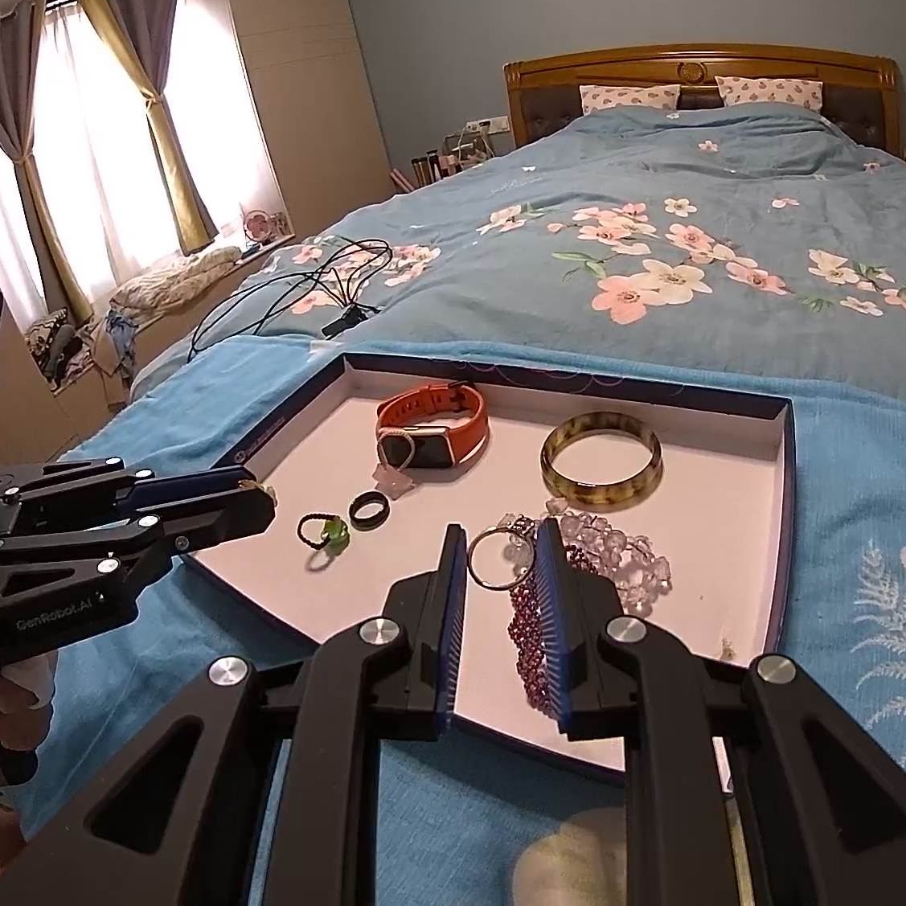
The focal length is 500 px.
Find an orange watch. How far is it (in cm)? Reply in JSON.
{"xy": [407, 443], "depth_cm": 26.5}
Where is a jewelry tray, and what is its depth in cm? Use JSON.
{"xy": [720, 512], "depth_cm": 21.0}
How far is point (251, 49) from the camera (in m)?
1.705
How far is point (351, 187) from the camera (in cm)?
252.1
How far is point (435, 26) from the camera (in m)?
1.993
